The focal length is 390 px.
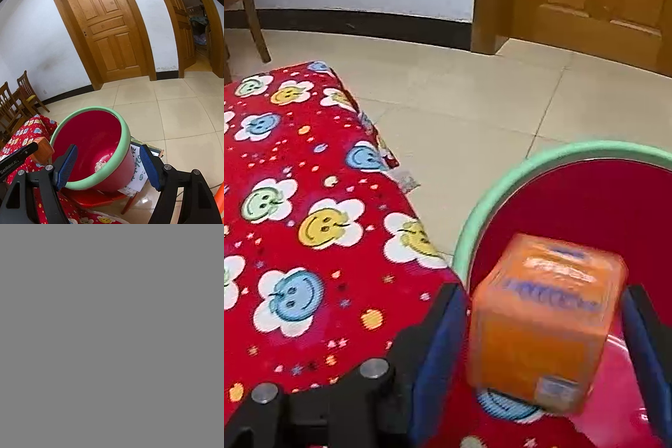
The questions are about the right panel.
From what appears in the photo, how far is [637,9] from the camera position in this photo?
1.288 meters

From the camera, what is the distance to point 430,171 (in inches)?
42.26

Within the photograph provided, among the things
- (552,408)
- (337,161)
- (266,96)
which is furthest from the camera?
(266,96)

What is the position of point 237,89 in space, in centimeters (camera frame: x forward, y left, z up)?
(31.4, 20.5, 11.6)

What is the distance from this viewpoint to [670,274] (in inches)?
12.48

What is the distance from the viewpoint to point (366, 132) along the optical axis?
0.880ft

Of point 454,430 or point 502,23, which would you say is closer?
point 454,430

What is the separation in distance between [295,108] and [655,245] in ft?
1.065

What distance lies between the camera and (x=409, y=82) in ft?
4.593

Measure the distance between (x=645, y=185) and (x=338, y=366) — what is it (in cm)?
25.6

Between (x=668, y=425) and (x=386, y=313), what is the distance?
0.128m

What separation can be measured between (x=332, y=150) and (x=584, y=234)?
0.212 m

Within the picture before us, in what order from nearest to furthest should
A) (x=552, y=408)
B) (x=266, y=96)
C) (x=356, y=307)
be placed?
(x=552, y=408), (x=356, y=307), (x=266, y=96)

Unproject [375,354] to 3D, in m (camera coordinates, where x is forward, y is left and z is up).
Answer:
(0.155, 0.032, -0.053)

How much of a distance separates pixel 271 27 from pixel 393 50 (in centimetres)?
90.4

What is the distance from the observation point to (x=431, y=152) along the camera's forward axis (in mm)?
1124

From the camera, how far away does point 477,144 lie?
3.754ft

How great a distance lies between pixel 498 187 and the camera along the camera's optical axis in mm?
256

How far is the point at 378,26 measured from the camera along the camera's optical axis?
1.633m

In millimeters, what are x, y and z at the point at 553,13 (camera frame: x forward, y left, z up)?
(1459, -415, 901)

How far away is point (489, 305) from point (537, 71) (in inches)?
58.94

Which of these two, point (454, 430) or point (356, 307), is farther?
point (356, 307)

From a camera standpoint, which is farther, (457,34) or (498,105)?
(457,34)
